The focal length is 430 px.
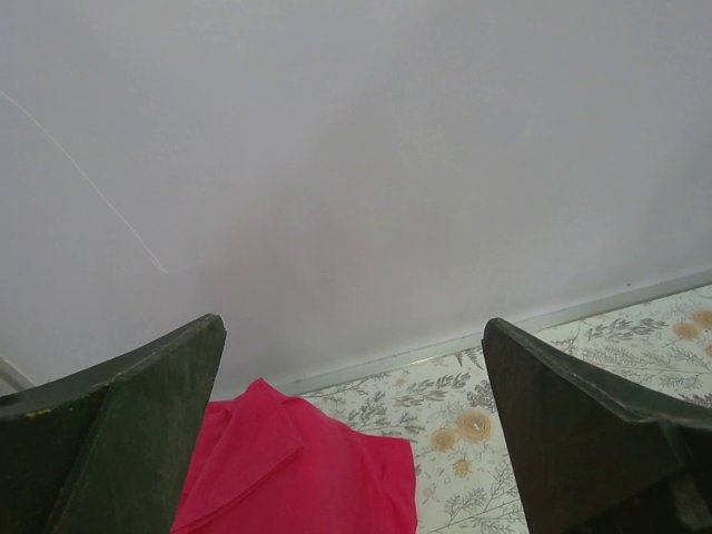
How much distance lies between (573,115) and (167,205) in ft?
1.372

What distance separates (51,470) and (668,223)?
691mm

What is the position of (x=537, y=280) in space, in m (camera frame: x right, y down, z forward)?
(0.246, 0.011, 0.592)

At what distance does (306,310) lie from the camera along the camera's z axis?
54.0 centimetres

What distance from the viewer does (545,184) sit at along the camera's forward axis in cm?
49.0

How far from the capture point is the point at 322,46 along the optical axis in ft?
1.164

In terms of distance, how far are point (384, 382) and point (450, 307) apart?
0.135 meters

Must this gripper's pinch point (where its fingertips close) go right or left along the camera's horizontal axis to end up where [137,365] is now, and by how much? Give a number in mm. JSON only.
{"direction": "left", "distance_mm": 47}

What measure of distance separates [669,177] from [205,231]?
54.7 cm

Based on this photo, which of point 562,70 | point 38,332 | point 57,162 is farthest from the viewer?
point 38,332

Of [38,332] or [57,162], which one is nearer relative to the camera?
[57,162]

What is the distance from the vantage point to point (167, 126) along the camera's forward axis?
37.0cm

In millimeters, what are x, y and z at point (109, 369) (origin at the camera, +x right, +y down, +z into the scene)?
(-55, 21, 94)

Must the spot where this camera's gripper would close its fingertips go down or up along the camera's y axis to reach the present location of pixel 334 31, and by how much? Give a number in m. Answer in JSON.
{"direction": "up", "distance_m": 0.215}

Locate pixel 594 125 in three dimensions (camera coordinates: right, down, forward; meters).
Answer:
(0.250, -0.157, 0.453)

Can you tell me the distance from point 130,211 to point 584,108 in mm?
464

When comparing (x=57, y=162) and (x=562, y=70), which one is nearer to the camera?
(x=57, y=162)

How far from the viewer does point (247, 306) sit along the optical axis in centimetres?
51.7

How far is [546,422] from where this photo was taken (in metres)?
0.101

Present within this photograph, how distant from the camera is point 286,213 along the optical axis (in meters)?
0.446

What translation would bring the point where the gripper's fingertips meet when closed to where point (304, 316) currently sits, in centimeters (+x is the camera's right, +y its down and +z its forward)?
(-6.5, 3.6, 39.8)

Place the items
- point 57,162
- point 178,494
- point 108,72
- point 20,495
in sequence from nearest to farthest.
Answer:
point 20,495 → point 178,494 → point 108,72 → point 57,162

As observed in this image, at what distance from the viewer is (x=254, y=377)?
0.602 metres

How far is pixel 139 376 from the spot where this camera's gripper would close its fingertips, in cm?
7.1

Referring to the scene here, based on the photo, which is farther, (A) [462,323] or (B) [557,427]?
(A) [462,323]

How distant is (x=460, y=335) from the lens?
0.624 meters

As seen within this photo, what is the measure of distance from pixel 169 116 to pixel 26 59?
102 mm
